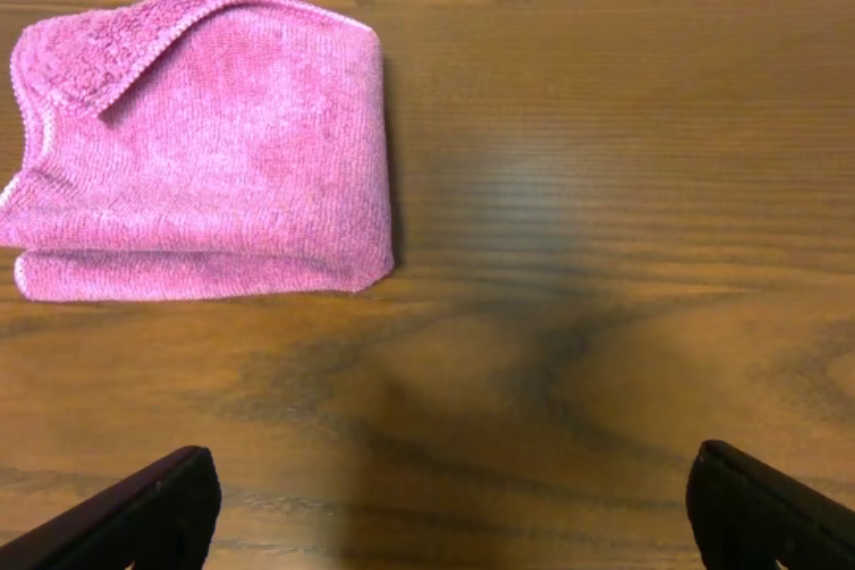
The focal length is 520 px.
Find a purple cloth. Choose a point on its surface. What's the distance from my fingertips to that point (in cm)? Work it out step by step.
Where the fingertips would meet: at (439, 468), depth ~ 9.5 cm
Purple cloth: at (195, 190), depth ~ 19.6 cm
Forward = object depth - fingertip depth = 19.6 - 9.5 = 10.1 cm
Right of the fingertips ~ -9.5 cm
Down from the fingertips ~ -7.1 cm
Straight-line distance = sqrt(forward**2 + right**2 + down**2) = sqrt(10.1**2 + (-9.5)**2 + (-7.1)**2) = 15.6 cm
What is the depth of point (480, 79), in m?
0.262
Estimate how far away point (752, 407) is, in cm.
19.4
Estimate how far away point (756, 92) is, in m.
0.258
